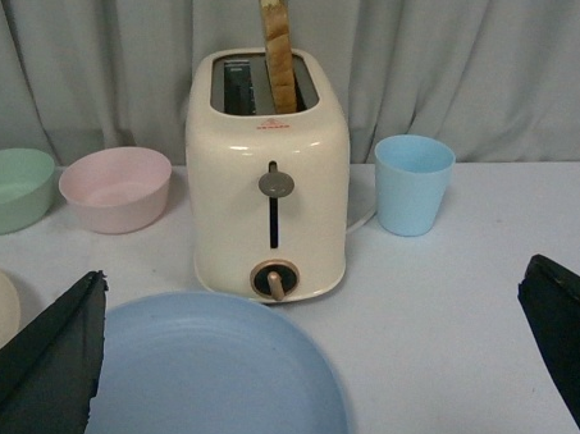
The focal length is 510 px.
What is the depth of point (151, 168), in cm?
58.7
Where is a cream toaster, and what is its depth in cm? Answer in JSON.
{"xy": [269, 172], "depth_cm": 35.4}
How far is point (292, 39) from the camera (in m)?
0.527
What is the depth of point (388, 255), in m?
0.493
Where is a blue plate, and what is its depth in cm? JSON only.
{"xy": [209, 377], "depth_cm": 37.0}
